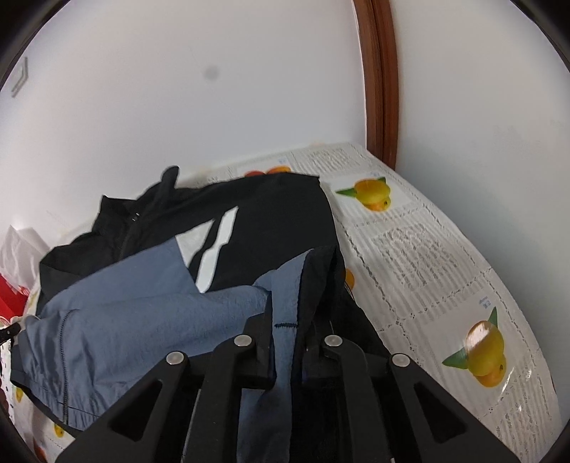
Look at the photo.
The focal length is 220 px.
Please report the distance between the lens and the table at (x=428, y=256). Tell me briefly. -> Around 193 mm.
Tell me how far into the scene point (x=202, y=372) sits, measured from the camera. Tell me briefly. -> The camera is 64 mm from point (x=202, y=372).
Determine the distance from the table at (x=428, y=256) to point (x=382, y=254). Tell me briefly. -> Around 51 mm, point to point.
